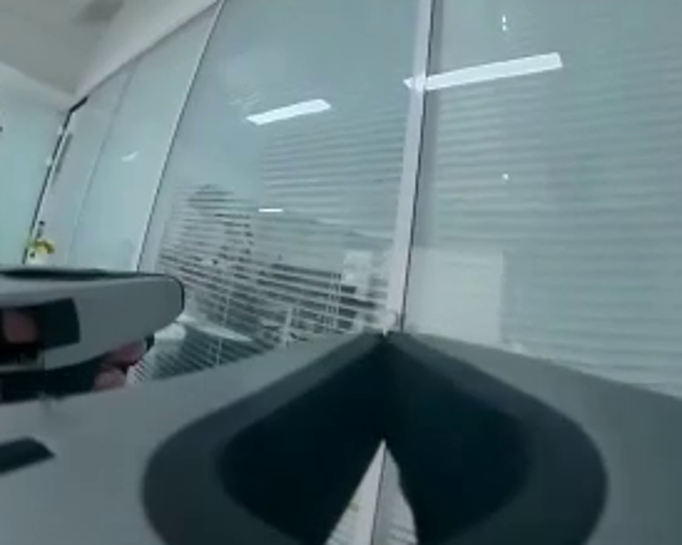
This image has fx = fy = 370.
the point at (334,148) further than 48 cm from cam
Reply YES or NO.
YES
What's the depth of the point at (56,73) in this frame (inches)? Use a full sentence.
Measured from the camera, the point at (56,73) is 125.4 in away.
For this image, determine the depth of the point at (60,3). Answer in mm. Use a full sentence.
The point at (60,3) appears at a camera distance of 2902 mm.
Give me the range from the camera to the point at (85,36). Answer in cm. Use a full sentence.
The point at (85,36) has a depth from the camera of 329.4 cm.
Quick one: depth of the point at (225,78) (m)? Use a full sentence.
The point at (225,78) sits 1.214 m from the camera.
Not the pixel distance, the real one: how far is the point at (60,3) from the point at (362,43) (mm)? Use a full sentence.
The estimated distance from the point at (362,43) to the point at (60,3) is 4361 mm.
